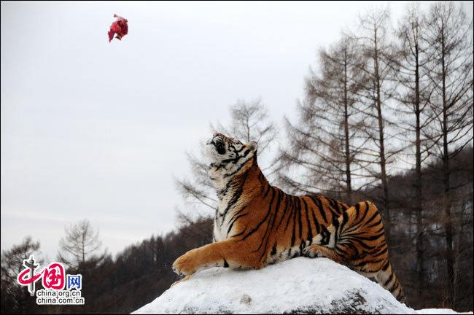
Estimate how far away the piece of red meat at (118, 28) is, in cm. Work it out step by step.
Edges: (118, 15), (118, 39)
Physical size ~ 30.2 cm
Apparent size = 39 - 15 = 24 px
Focal length ~ 510 px
Depth = focal length * physical size / apparent size = 510 * 30.2 / 24 = 641.8 cm
